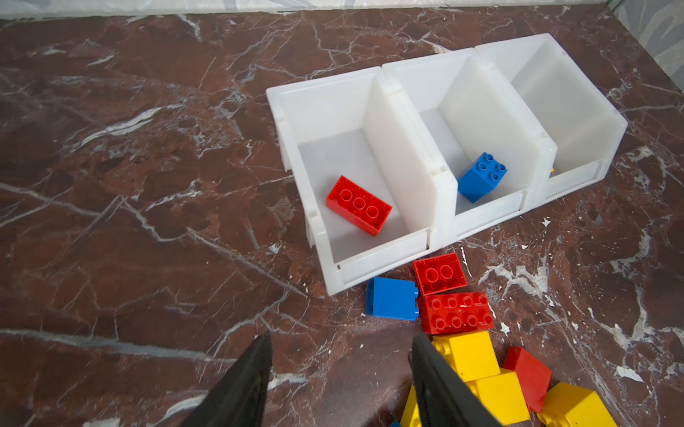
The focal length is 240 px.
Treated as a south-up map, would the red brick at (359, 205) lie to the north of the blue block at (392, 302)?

no

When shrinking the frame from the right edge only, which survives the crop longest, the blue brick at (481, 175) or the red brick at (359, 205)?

the red brick

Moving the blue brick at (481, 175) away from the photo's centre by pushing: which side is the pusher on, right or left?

left

